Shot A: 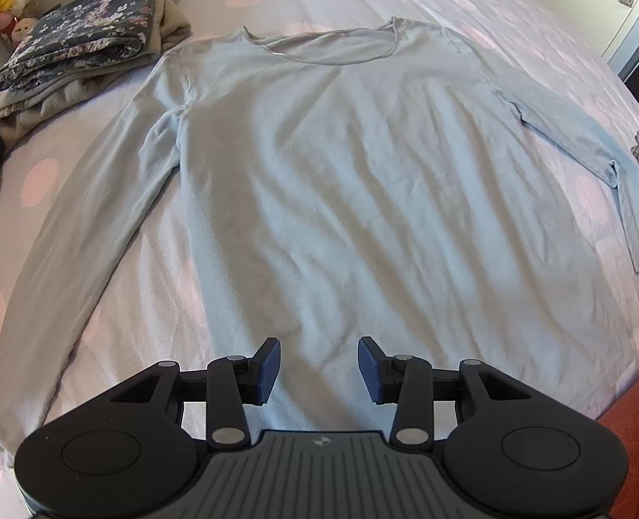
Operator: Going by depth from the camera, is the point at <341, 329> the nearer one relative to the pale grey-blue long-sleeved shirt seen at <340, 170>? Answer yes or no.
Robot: Yes
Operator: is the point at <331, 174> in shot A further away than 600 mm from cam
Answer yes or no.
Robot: No
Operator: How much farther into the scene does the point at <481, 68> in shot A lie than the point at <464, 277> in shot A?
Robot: 104 mm
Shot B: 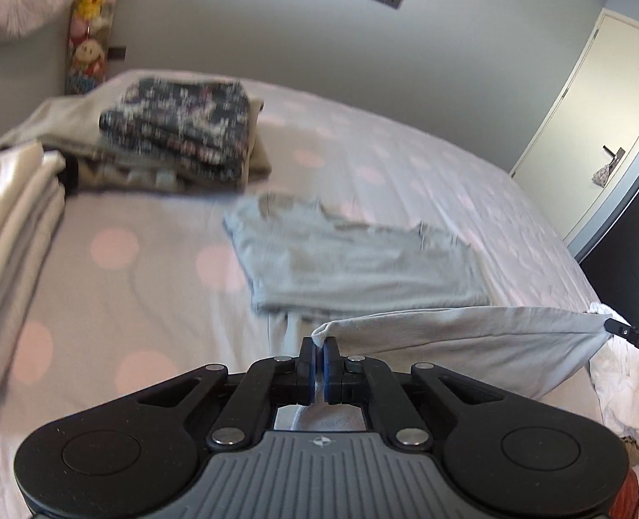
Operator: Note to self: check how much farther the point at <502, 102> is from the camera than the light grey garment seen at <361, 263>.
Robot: 1108 mm
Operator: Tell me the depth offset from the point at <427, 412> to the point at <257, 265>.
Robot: 293 mm
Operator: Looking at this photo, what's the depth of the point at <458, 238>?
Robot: 595 mm
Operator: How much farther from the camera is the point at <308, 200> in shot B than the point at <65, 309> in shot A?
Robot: 285 mm
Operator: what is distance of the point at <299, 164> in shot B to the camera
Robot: 587 mm
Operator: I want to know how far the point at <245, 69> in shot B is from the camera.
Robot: 1329 mm
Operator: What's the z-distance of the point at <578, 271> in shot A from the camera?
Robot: 242 mm
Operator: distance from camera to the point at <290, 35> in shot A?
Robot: 332 mm
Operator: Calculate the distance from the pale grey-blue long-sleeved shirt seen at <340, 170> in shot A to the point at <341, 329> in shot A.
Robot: 134 mm
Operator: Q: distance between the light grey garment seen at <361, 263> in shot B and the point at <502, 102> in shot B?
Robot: 1865 mm
